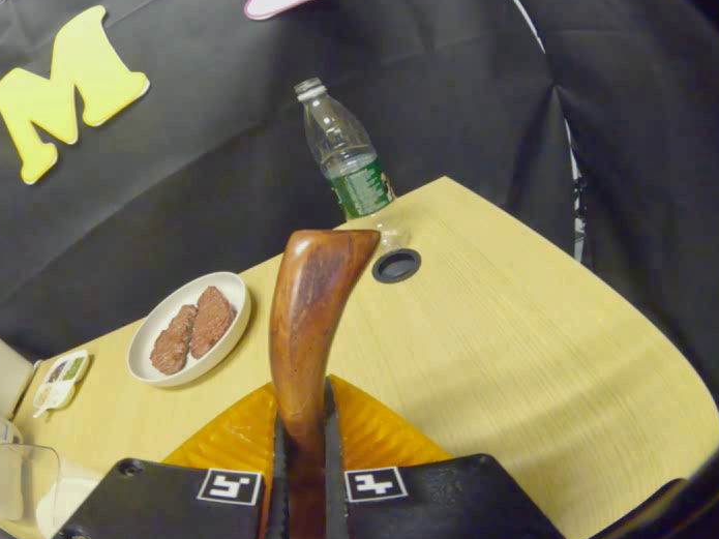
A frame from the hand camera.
<question>Say the depth of pixel (386, 316).
a. 0.15m
b. 0.30m</question>
<answer>b</answer>
<question>What's the z-distance of pixel (280, 5) from the camera?
a. 0.35m
b. 0.18m</question>
<answer>a</answer>
<question>What's the difference between how far pixel (122, 49) is and how far pixel (515, 432) is from the camera?
a. 0.17m
b. 0.35m
c. 0.74m
d. 0.08m</question>
<answer>a</answer>
<question>Find the depth of pixel (147, 419).
a. 0.09m
b. 0.28m
c. 0.16m</question>
<answer>b</answer>
<question>What's the distance from my viewpoint to pixel (363, 195)?
a. 0.52m
b. 0.33m
c. 0.21m
d. 0.13m</question>
<answer>b</answer>
<question>Find the distance between pixel (431, 299) and the camera.
a. 0.04m
b. 0.15m
c. 0.07m
d. 0.29m</question>
<answer>d</answer>
